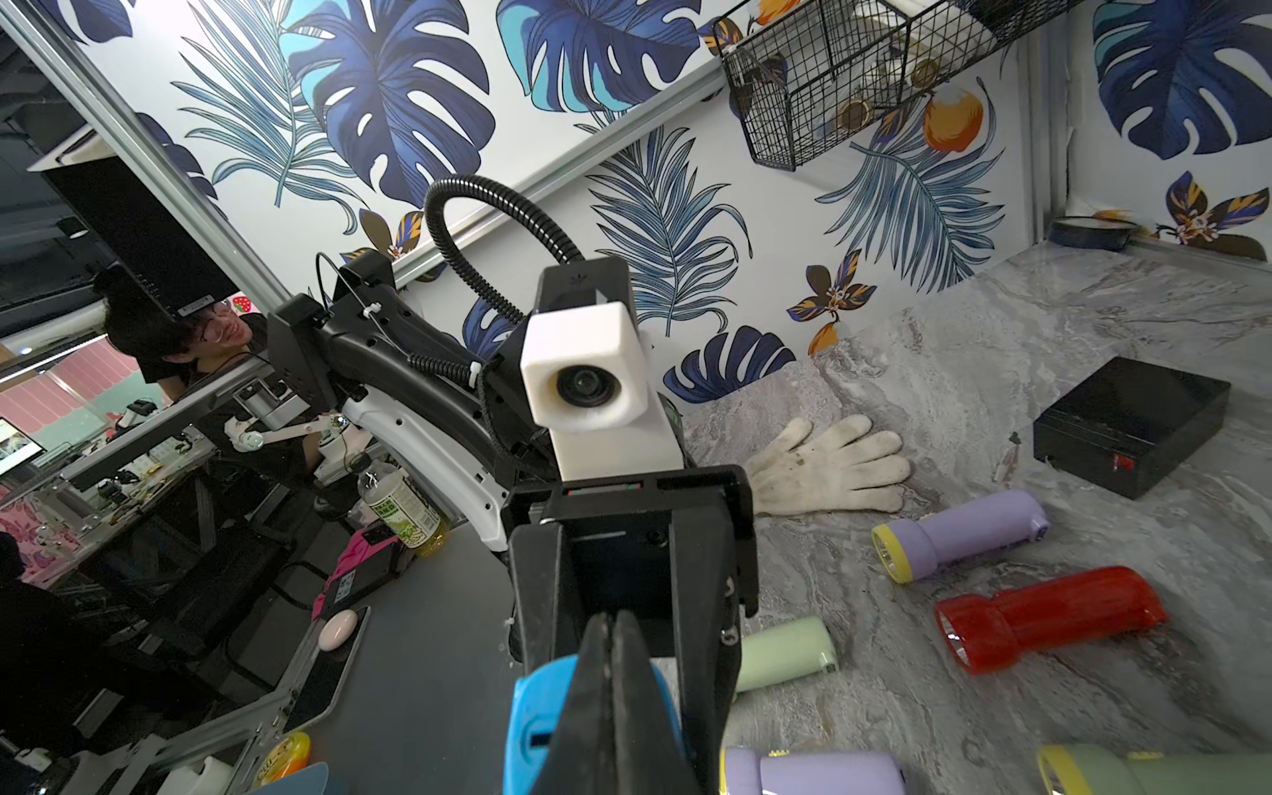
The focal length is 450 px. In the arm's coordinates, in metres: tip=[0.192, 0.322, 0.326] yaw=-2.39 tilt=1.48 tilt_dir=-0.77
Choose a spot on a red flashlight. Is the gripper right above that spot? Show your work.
Red flashlight: at (1088, 605)
Going straight down, the gripper lands at: (673, 710)
Offset right in the image ≈ 0.198 m
Offset up in the image ≈ 0.127 m
Image right, in the arm's axes = (cos(yaw), sin(yaw)) = (cos(-2.39), sin(-2.39)) = (-0.731, -0.683)
Image up, in the arm's axes = (-sin(yaw), cos(yaw)) = (0.683, -0.731)
Move = offset right × image right + offset up × image up = 0.198 × (-0.731, -0.683) + 0.127 × (0.683, -0.731) = (-0.058, -0.228) m
Goal = tip + move = (0.192, 0.322) + (-0.058, -0.228) = (0.134, 0.094) m
Distance to move = √((-0.058)² + (-0.228)²) = 0.235 m
Lined up (within 0.02 m)? 0.235 ≥ 0.02, so no
